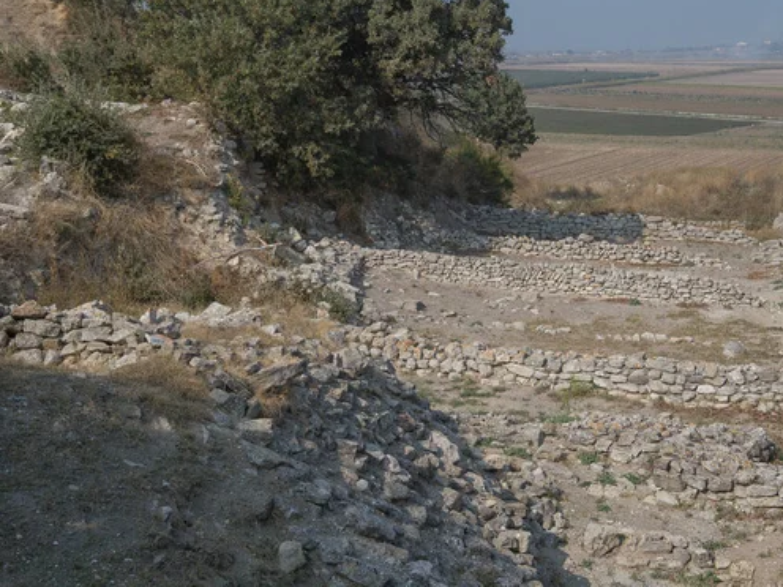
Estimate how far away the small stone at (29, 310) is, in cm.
830.5
